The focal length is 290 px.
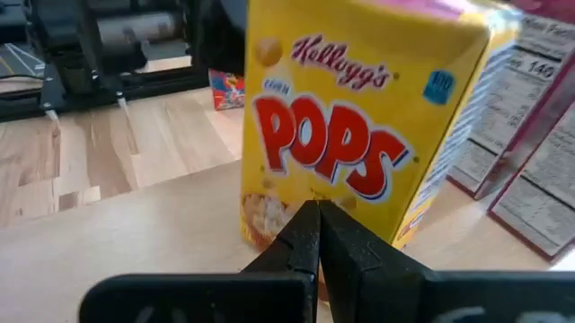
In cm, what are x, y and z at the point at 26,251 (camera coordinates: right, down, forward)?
(-13.5, 4.6, 14.5)

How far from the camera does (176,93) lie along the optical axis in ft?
1.890

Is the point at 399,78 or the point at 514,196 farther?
the point at 514,196

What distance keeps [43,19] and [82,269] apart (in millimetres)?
454

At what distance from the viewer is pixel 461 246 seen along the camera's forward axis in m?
0.164

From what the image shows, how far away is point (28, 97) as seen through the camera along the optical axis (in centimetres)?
48.9

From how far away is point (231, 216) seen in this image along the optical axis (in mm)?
171

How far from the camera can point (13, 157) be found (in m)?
0.405

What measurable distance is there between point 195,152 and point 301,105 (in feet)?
1.218

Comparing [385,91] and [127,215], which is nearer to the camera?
[385,91]

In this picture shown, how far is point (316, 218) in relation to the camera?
0.285 feet

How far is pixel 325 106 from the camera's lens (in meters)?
0.093

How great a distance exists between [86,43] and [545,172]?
25.1 centimetres

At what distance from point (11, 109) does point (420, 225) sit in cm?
61.8

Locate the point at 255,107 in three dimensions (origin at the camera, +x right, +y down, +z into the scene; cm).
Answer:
(-1.5, -2.0, 11.1)

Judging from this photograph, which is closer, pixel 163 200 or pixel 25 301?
pixel 25 301

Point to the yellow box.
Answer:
(359, 135)

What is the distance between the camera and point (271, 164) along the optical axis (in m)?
0.119
